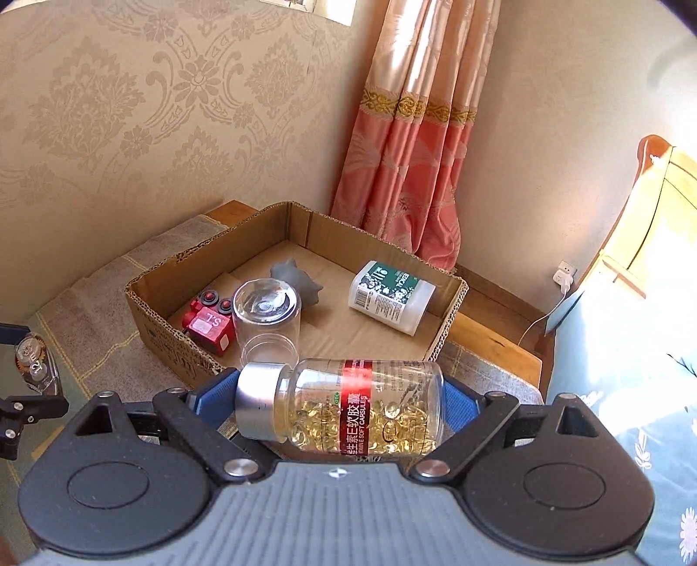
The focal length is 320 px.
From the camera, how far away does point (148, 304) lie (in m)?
0.28

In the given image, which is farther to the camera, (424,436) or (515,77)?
(515,77)

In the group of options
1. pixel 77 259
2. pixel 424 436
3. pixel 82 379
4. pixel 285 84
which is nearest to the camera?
pixel 424 436

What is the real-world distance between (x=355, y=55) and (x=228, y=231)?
594 mm

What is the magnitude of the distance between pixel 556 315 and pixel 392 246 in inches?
41.54

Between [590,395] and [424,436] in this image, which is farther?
[590,395]

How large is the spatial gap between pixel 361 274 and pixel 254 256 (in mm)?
144

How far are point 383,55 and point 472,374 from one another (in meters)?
0.72

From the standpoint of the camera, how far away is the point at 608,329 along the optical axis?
27.32 inches

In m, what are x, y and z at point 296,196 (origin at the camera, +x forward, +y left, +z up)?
(0.755, 0.099, 0.248)

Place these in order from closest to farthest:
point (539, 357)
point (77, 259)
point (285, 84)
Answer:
point (77, 259) < point (285, 84) < point (539, 357)

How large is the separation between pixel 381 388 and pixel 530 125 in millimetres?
1286

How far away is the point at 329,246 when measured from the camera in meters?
0.42

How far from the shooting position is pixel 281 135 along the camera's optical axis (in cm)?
58.0

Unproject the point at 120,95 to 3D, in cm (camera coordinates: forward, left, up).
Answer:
(26.0, 25.5, 24.0)

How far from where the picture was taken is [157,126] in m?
0.34

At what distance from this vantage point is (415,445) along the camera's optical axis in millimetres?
110

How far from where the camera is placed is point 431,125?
2.609ft

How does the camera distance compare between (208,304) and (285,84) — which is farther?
(285,84)

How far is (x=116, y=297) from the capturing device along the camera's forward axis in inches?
12.38

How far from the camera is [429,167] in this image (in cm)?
89.5

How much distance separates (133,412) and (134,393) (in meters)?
0.23

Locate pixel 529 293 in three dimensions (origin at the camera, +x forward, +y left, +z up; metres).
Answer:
(1.299, -0.875, 0.025)
